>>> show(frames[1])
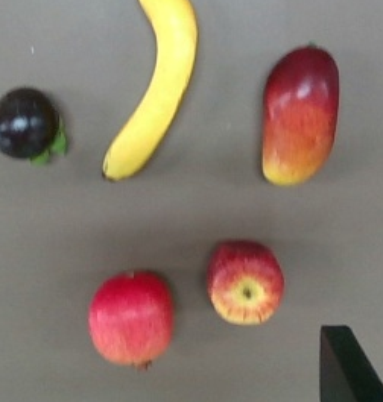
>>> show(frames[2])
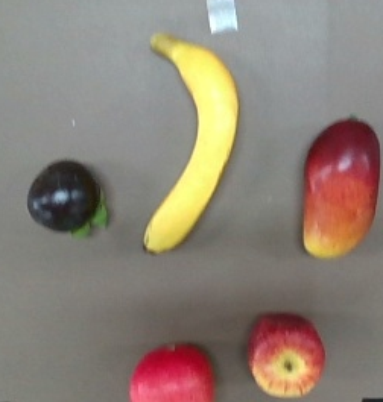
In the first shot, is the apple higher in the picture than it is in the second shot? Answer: yes
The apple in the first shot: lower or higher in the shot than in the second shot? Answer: higher
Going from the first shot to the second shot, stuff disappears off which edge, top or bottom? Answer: bottom
